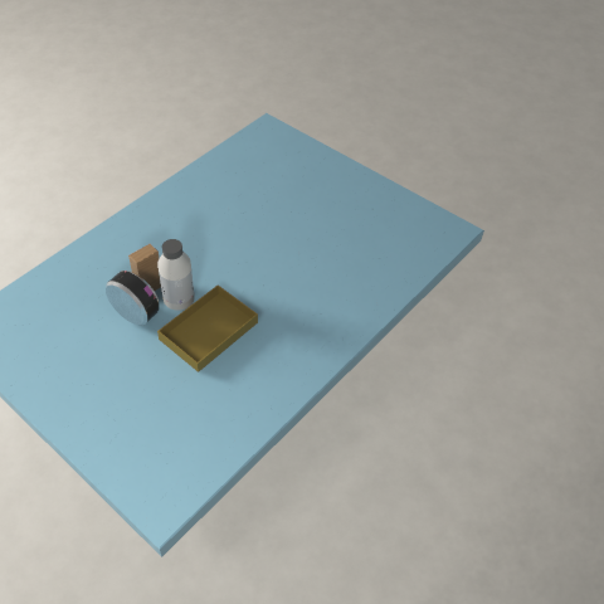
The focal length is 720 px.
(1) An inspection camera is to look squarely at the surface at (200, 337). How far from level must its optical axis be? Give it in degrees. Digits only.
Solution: 90
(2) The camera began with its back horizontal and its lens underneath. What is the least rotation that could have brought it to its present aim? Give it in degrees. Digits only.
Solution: 40
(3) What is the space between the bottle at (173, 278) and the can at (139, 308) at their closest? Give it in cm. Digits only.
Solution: 2.5
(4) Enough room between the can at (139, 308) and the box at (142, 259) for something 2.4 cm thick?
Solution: No
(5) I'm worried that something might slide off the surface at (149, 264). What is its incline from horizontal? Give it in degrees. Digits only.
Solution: 89
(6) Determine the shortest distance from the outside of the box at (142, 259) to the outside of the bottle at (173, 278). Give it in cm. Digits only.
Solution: 1.2
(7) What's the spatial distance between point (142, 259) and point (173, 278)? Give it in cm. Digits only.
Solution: 5.8
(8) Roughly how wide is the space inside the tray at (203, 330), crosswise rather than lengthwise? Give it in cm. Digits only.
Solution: 8.4
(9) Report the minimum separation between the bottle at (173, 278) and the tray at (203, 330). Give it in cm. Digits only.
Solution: 1.4
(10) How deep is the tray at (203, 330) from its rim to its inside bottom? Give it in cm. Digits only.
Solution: 2.0
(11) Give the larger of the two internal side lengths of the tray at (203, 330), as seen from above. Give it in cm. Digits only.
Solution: 12.4
